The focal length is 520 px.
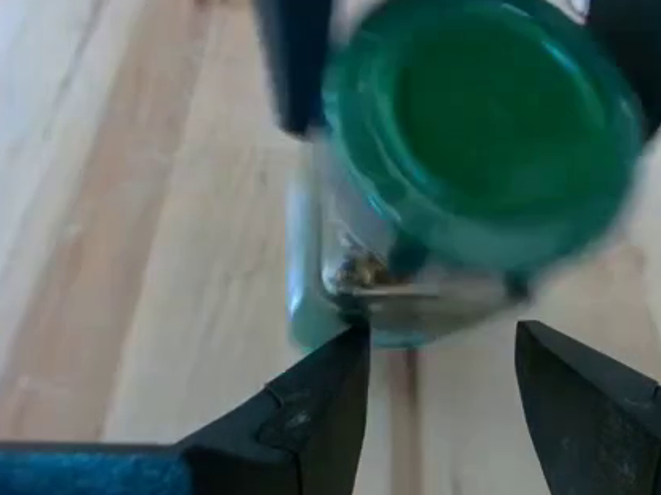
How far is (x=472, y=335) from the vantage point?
168mm

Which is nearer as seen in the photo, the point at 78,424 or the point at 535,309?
the point at 78,424

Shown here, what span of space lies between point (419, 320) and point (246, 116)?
133 mm

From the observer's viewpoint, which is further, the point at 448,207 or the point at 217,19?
the point at 217,19

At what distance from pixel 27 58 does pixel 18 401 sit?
0.438ft

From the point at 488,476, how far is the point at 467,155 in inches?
4.59

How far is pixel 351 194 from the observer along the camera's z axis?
6.6 centimetres

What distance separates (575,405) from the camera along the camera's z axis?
0.073m

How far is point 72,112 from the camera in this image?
19.8 cm

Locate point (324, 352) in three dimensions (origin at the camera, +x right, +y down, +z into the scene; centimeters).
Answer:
(-0.1, 1.8, 8.8)

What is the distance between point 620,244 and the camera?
0.195 meters

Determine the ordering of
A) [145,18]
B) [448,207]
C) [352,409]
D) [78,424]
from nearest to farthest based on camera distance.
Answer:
[448,207]
[352,409]
[78,424]
[145,18]

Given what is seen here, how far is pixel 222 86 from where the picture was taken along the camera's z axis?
0.214 meters

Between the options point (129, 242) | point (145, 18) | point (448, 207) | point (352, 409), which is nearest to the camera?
point (448, 207)

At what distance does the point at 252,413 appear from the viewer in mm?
68

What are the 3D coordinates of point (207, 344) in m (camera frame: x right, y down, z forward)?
(-0.036, 0.029, 0.158)

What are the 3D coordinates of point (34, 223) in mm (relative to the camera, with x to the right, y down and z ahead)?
(-92, -7, 173)

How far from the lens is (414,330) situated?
10.9 cm

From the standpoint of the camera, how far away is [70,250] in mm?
170

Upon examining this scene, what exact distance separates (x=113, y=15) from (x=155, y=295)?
134 millimetres

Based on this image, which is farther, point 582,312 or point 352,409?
point 582,312
